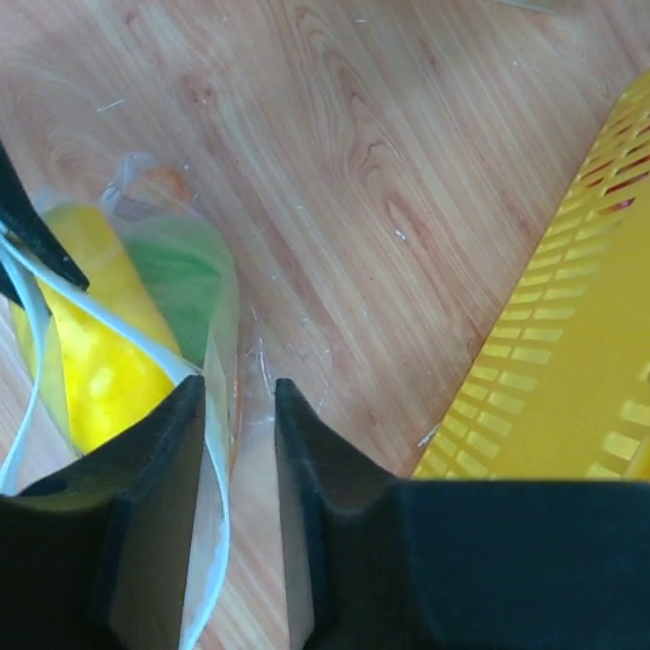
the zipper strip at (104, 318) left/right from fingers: left: 46 millimeters
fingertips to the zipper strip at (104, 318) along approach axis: 34 millimeters
